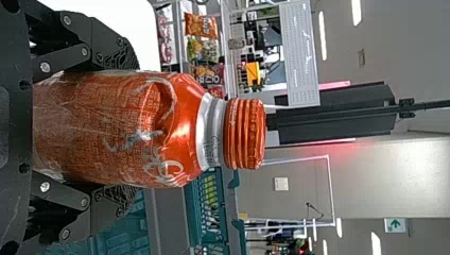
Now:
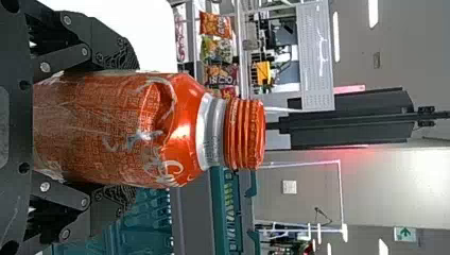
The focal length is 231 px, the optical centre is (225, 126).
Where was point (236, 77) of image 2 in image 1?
[222, 76]
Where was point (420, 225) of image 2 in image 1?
[409, 215]
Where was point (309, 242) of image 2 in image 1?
[305, 240]
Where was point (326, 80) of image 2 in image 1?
[311, 76]
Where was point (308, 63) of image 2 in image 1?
[293, 61]
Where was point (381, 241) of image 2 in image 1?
[373, 234]
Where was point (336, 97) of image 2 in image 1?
[322, 92]
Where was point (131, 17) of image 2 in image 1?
[110, 16]
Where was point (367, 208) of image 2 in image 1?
[357, 201]
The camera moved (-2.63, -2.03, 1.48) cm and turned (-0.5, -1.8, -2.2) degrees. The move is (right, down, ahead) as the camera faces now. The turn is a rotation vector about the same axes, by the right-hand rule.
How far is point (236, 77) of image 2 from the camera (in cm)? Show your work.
Same point in image 1: (222, 76)
Lens distortion: small
Corrected for the turn = (222, 76) rotated by (0.5, 1.8, 2.2) degrees = (231, 74)
Shift in x = 231 − 236 = -5 px, too small to triangulate
Depth by eye ≈ 154.2 cm
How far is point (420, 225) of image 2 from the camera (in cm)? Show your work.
Same point in image 1: (409, 215)
Lens distortion: small
Corrected for the turn = (409, 215) rotated by (0.5, 1.8, 2.2) degrees = (417, 222)
Shift in x = 417 − 420 = -3 px, too small to triangulate
Depth by eye ≈ 195.0 cm
